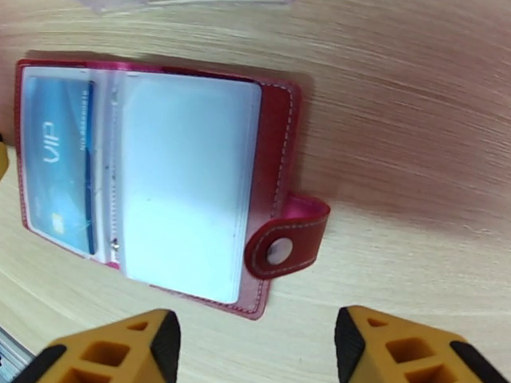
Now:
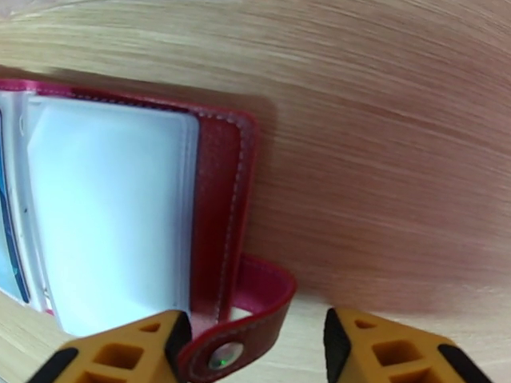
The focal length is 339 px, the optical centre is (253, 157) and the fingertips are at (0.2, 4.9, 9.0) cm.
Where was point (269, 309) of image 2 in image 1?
[313, 218]
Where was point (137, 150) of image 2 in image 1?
[215, 108]
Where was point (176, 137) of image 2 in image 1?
[244, 100]
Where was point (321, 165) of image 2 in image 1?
[345, 120]
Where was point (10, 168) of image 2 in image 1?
[98, 131]
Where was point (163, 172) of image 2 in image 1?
[234, 123]
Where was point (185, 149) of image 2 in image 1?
[251, 108]
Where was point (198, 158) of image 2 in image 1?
[260, 115]
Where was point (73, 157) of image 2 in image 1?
[161, 116]
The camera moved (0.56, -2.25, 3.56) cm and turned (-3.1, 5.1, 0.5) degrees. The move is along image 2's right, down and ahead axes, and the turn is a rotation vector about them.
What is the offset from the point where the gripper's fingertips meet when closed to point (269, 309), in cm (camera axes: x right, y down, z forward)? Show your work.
Match in image 1: (313, 218)
Lens distortion: too large to triangulate
Depth: about 7.5 cm
Right of the camera: about 0.4 cm
Down from the camera: about 3.6 cm
Offset = (right, down, depth) - fingertips = (0.4, 3.6, 7.5) - (0.2, 4.9, 9.0) = (0.2, -1.3, -1.5) cm
Would the fingertips close on that exact spot? maybe
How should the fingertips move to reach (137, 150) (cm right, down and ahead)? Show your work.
Match in image 1: (215, 108)
Lens distortion: small
Corrected for the turn = (215, 108) rotated by (3.1, -5.1, -0.5) degrees = (183, 89)
Disparity in y = 89 - 150 = -61 px
Pixels from centre = 89 - 157 = -68 px
Depth = (focal length * move down - pixels from centre * move ahead) / disparity = (339 * (-2.25) - (-68) * 3.56) / (-61) = (-762.75 - (-242.08)) / (-61) = -520.67 / (-61) = 8.5 cm
Right of the camera = (x - centre x) * depth / focal length = (137 - 253) * 8.5 / 339 = -2.9 cm
Down from the camera = (y - centre y) * depth / focal length = (150 - 157) * 8.5 / 339 = -0.2 cm
Offset = (right, down, depth) - fingertips = (-2.9, -0.2, 8.5) - (0.2, 4.9, 9.0) = (-3.1, -5.1, -0.5) cm
Would the fingertips close on that exact spot? no
